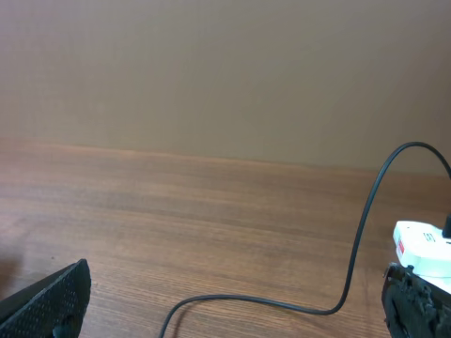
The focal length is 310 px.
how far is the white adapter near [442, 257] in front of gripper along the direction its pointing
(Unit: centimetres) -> ~16.5 centimetres.
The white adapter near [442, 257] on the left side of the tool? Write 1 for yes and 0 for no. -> 0
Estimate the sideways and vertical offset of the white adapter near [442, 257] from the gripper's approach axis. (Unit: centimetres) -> Right 20.2 centimetres, then down 13.4 centimetres.
